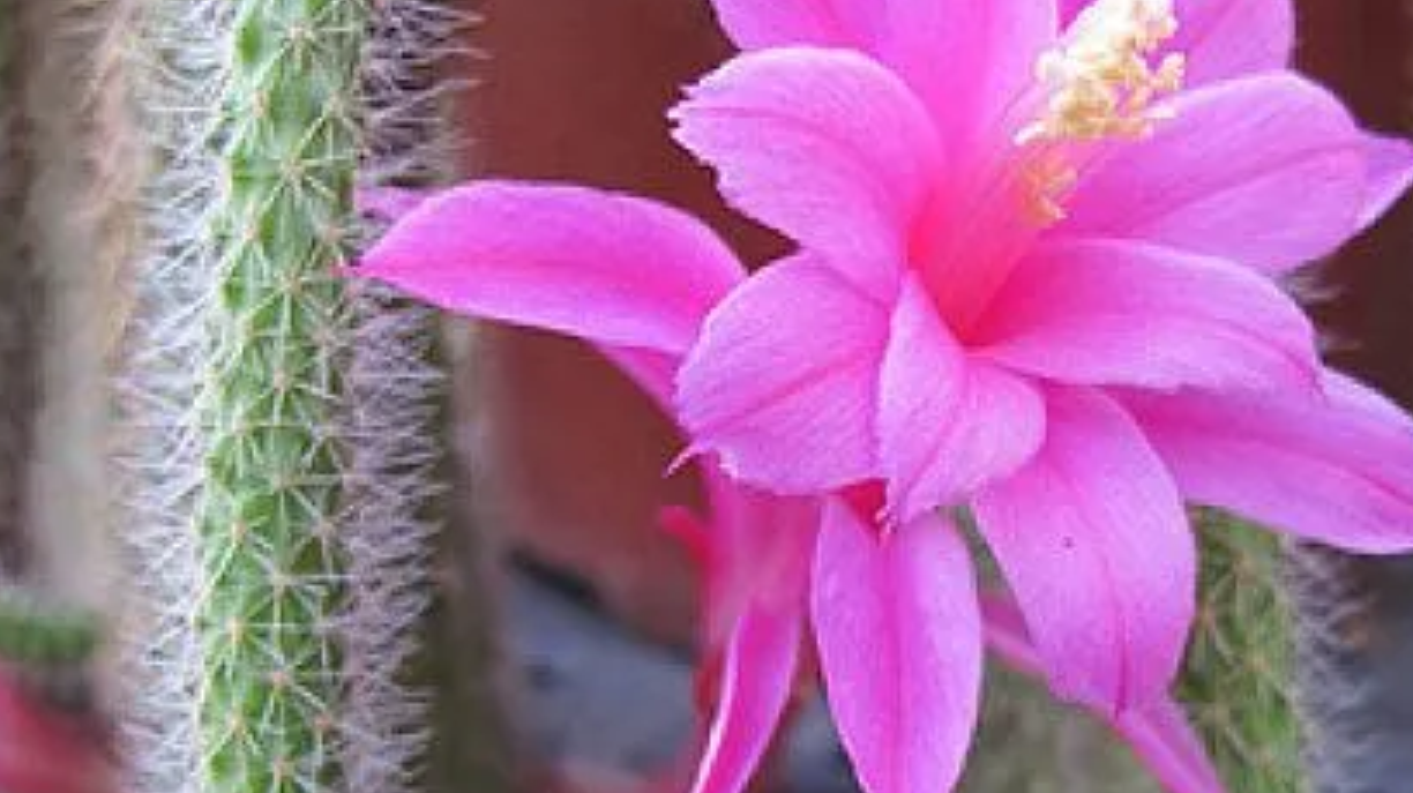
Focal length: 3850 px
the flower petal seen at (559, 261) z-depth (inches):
9
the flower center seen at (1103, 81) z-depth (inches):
9
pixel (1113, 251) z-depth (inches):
9
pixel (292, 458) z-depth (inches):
9
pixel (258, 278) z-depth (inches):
9
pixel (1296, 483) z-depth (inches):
9
